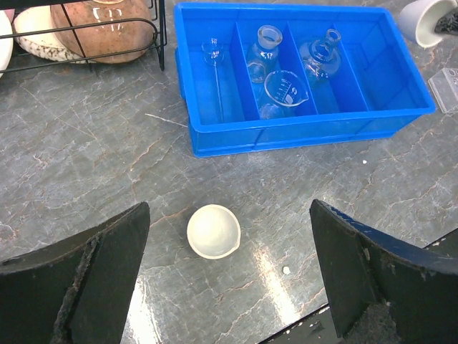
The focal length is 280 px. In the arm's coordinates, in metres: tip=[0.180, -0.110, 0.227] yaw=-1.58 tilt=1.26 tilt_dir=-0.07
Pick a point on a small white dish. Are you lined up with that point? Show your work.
Small white dish: at (213, 227)
Where the gripper would land if lowered straight down: (202, 250)
Offset right in the image ≈ 0.013 m
Offset up in the image ≈ 0.028 m
Image right, in the arm's axes = (cos(yaw), sin(yaw)) = (cos(-1.58), sin(-1.58)) = (-0.009, -1.000)
Image up, in the arm's axes = (-sin(yaw), cos(yaw)) = (1.000, -0.009)
Move = offset right * image right + offset up * image up = 0.013 * (-0.009, -1.000) + 0.028 * (1.000, -0.009) = (0.028, -0.013) m
New position = tip + move = (0.180, -0.110) + (0.028, -0.013) = (0.208, -0.123) m
Distance to move = sqrt(0.028^2 + (-0.013)^2) = 0.031 m
Lined up (within 0.02 m)? 0.031 >= 0.02, so no
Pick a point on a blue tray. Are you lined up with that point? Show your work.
Blue tray: at (377, 93)
Where the gripper would land if lowered straight down: (202, 250)
Offset right in the image ≈ 0.291 m
Offset up in the image ≈ 0.265 m
Image right, in the arm's axes = (cos(yaw), sin(yaw)) = (cos(-1.58), sin(-1.58)) = (-0.009, -1.000)
Image up, in the arm's axes = (-sin(yaw), cos(yaw)) = (1.000, -0.009)
Move = offset right * image right + offset up * image up = 0.291 * (-0.009, -1.000) + 0.265 * (1.000, -0.009) = (0.262, -0.293) m
New position = tip + move = (0.180, -0.110) + (0.262, -0.293) = (0.442, -0.403) m
Distance to move = sqrt(0.262^2 + (-0.293)^2) = 0.393 m
Lined up (within 0.02 m)? 0.393 >= 0.02, so no
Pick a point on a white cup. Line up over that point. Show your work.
White cup: at (418, 17)
Where the gripper would land if lowered straight down: (202, 250)
Offset right in the image ≈ 0.187 m
Offset up in the image ≈ 0.199 m
Image right, in the arm's axes = (cos(yaw), sin(yaw)) = (cos(-1.58), sin(-1.58)) = (-0.009, -1.000)
Image up, in the arm's axes = (-sin(yaw), cos(yaw)) = (1.000, -0.009)
Move = offset right * image right + offset up * image up = 0.187 * (-0.009, -1.000) + 0.199 * (1.000, -0.009) = (0.197, -0.189) m
New position = tip + move = (0.180, -0.110) + (0.197, -0.189) = (0.377, -0.299) m
Distance to move = sqrt(0.197^2 + (-0.189)^2) = 0.273 m
Lined up to begin with (within 0.02 m)? 0.273 >= 0.02, so no
